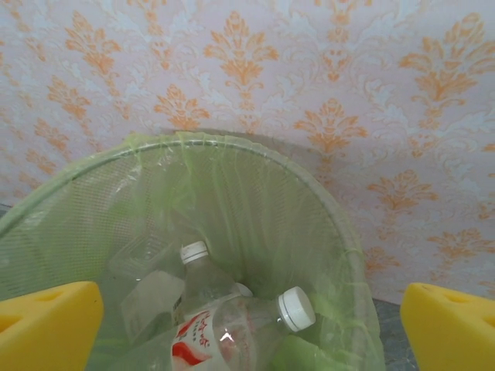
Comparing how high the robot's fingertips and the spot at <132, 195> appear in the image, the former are lower.
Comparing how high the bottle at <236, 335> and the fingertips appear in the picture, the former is lower.
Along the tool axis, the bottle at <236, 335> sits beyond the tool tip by 9.2 cm.
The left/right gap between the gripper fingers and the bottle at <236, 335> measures 1.2 cm to the left.
